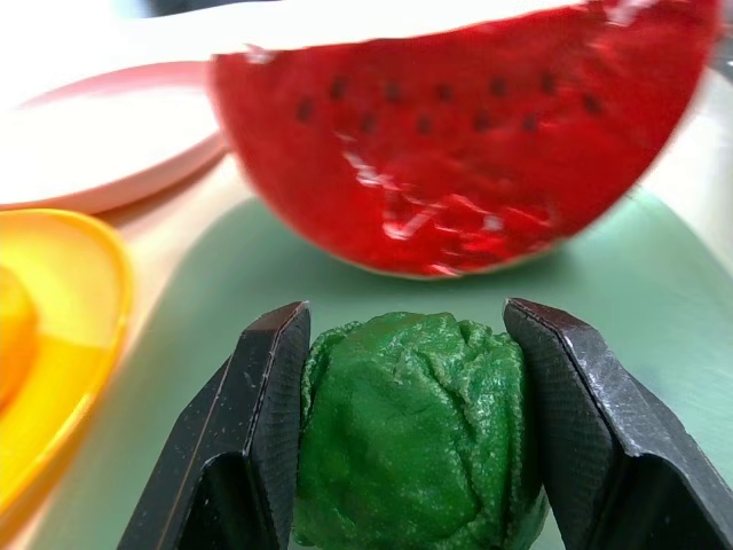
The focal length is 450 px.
the bumpy dark-green ball at pixel (411, 440) distance from lens ... 7.4 centimeters
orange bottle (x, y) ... orange bottle not found
